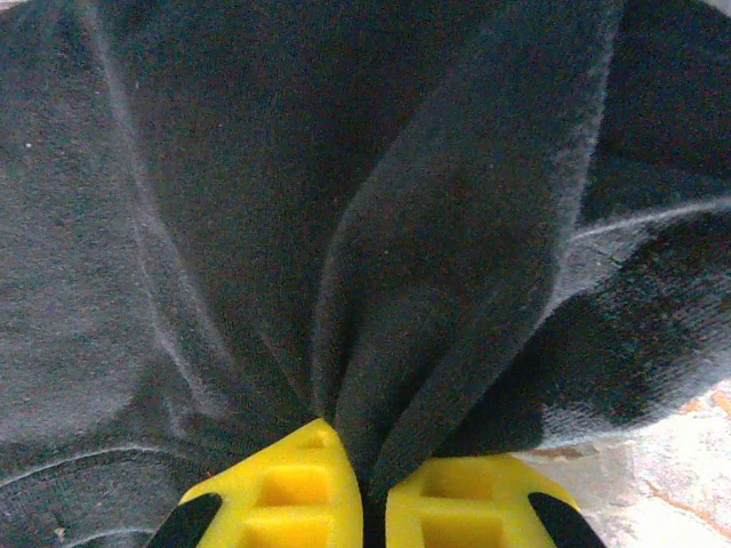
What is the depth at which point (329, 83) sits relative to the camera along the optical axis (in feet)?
0.332

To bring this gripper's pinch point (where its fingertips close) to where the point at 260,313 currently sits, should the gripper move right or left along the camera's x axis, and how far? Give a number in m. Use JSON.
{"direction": "left", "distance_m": 0.027}

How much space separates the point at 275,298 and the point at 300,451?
41 millimetres

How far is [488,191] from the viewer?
76mm

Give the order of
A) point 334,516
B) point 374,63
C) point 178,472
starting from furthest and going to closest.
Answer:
point 178,472
point 374,63
point 334,516

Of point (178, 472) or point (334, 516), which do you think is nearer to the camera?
point (334, 516)

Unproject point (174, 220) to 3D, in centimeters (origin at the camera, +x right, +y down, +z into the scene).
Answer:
(-5.3, -1.5, 12.2)

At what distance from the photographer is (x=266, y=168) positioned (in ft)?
0.352

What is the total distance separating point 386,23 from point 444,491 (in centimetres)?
9.3

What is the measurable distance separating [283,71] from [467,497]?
0.097 metres

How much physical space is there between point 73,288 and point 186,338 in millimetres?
51

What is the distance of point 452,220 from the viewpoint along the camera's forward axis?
0.079m

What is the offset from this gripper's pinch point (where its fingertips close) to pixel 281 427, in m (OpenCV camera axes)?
(-0.023, 0.003, 0.019)

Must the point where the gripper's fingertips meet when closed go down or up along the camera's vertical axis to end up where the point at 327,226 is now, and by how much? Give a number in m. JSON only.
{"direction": "up", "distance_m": 0.046}

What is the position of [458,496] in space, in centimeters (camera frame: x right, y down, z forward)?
(1.4, 3.5, 6.9)

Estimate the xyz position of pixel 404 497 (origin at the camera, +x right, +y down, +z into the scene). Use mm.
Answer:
(5, 31, 63)

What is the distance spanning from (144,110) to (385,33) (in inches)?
2.82

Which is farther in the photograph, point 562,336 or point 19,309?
point 19,309

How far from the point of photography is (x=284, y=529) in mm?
60

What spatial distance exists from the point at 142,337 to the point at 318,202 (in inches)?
2.98

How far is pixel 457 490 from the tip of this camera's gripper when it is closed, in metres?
0.027

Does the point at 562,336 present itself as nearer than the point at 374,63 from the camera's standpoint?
Yes

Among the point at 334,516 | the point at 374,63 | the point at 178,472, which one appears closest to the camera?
the point at 334,516

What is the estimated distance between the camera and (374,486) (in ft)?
0.230

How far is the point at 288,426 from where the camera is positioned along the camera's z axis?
4.37 inches

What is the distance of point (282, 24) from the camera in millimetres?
106

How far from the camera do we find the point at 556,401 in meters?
0.074
